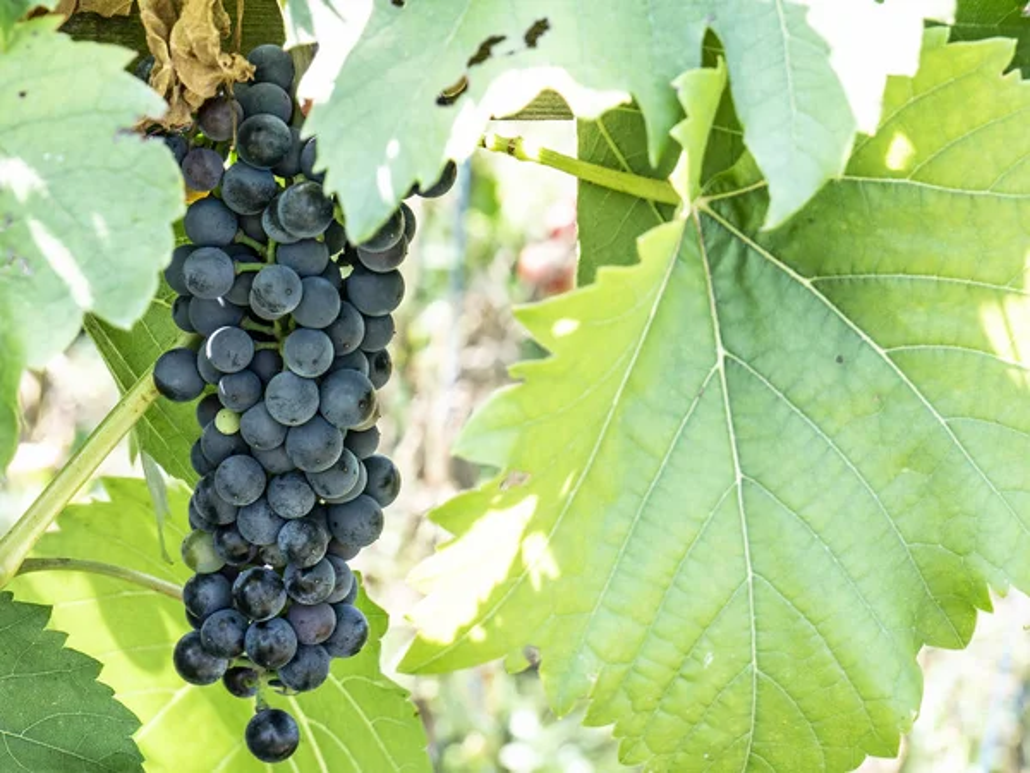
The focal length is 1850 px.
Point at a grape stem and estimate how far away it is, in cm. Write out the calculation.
Position in the image: (584, 169)
Edge pixels: (483, 138), (680, 200)
Span in pixels = sqrt((680 - 483)^2 + (200 - 138)^2) = 207 px
Physical span: about 6.4 cm
Distance = focal length * physical span / span in pixels = 1850 * 6.4 / 207 = 57.2 cm
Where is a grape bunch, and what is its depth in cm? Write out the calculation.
Position in the image: (278, 397)
Edge pixels: (273, 47), (278, 758)
Span in pixels = sqrt((278 - 273)^2 + (758 - 47)^2) = 711 px
Physical span: about 19.8 cm
Distance = focal length * physical span / span in pixels = 1850 * 19.8 / 711 = 51.5 cm
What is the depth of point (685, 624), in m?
0.556
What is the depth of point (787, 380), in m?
0.559
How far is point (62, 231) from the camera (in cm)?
46.1
